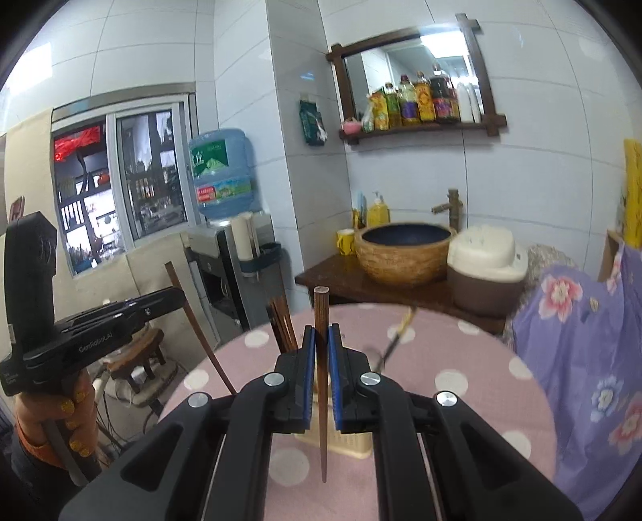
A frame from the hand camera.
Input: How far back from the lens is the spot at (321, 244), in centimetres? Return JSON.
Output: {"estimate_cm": 110.9}
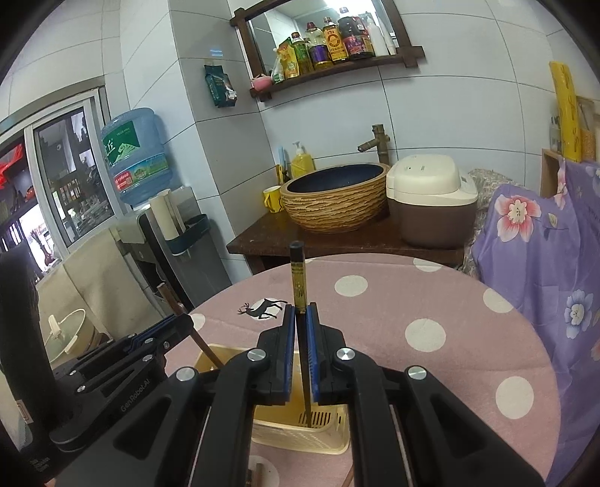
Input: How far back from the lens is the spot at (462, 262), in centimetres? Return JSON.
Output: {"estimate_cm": 45.6}
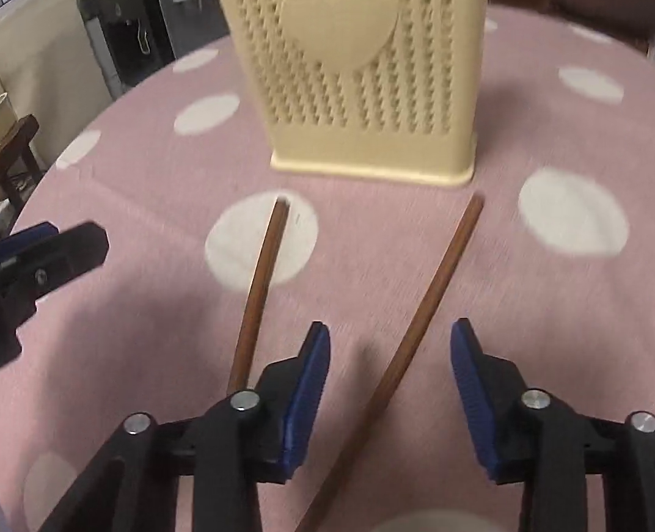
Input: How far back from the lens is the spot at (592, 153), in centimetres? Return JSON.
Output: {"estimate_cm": 20.3}
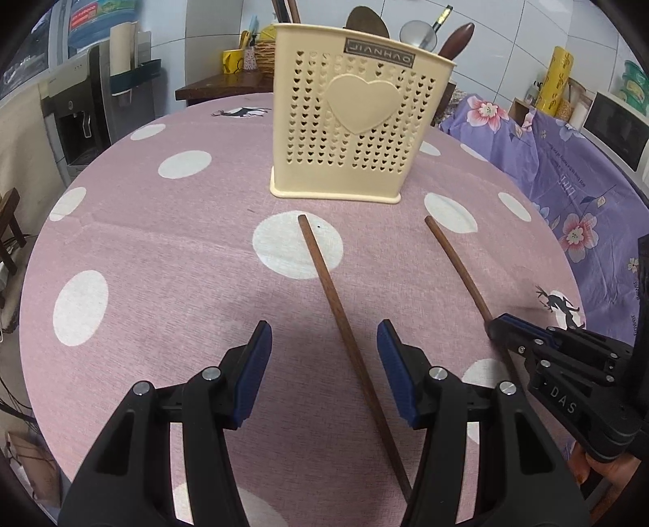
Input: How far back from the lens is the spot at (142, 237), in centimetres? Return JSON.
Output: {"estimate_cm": 17.1}
